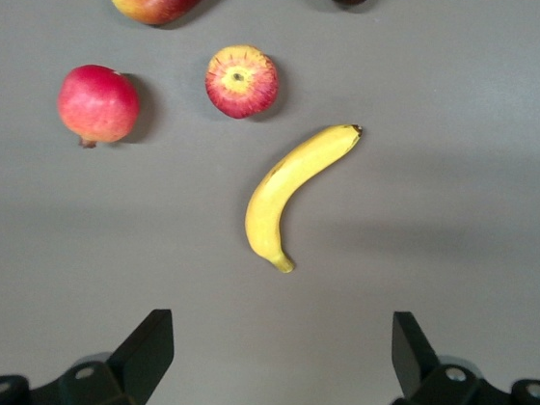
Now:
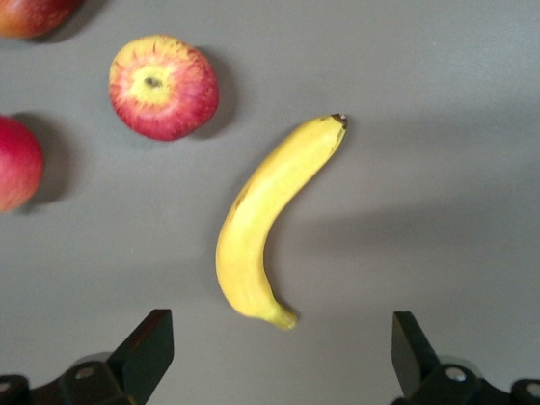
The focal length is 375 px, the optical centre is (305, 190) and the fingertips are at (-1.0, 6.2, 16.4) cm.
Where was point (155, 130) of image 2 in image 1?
[232, 110]
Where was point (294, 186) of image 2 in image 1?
[316, 169]
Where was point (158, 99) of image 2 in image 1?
[239, 89]
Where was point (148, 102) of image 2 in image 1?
[232, 90]
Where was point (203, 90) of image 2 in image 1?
[270, 89]
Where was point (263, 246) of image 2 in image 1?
[283, 206]
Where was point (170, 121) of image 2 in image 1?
[243, 106]
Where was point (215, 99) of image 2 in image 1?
[275, 97]
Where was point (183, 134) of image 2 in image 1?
[247, 116]
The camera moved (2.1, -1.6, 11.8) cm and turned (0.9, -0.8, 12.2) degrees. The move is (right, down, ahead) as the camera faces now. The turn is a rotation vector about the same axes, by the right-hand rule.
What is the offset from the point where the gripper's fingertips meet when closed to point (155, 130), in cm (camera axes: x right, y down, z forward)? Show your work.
In image 1: (232, 110)
Lens distortion: small
Without the rotation = (232, 110) rotated by (-0.9, 0.8, -12.2) degrees = (223, 133)
Parallax in x = 223 - 155 = 68 px
Pixels from centre = 223 - 305 = -82 px
Depth = (focal length * move right - pixels from centre * move ahead) / parallax = (375 * 2.1 - (-82) * 11.8) / 68 = (787.5 - (-967.6)) / 68 = 1755.1 / 68 = 25.8 cm
Right of the camera = (x - centre x) * depth / focal length = (155 - 305) * 25.8 / 375 = -10.3 cm
Down from the camera = (y - centre y) * depth / focal length = (130 - 190) * 25.8 / 375 = -4.1 cm
Offset = (right, down, depth) - fingertips = (-10.3, -4.1, 25.8) - (-1.0, 6.2, 16.4) = (-9.3, -10.3, 9.4) cm
Between the fingers? no
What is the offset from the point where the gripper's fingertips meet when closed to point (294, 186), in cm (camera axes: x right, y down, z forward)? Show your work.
In image 1: (316, 169)
Lens distortion: small
Without the rotation = (316, 169) rotated by (-0.9, 0.8, -12.2) degrees = (317, 172)
Parallax in x = 317 - 294 = 23 px
Pixels from centre = 317 - 305 = 12 px
Depth = (focal length * move right - pixels from centre * move ahead) / parallax = (375 * 2.1 - 12 * 11.8) / 23 = (787.5 - 141.6) / 23 = 645.9 / 23 = 28.1 cm
Right of the camera = (x - centre x) * depth / focal length = (294 - 305) * 28.1 / 375 = -0.8 cm
Down from the camera = (y - centre y) * depth / focal length = (186 - 190) * 28.1 / 375 = -0.3 cm
Offset = (right, down, depth) - fingertips = (-0.8, -0.3, 28.1) - (-1.0, 6.2, 16.4) = (0.2, -6.5, 11.7) cm
Between the fingers? no
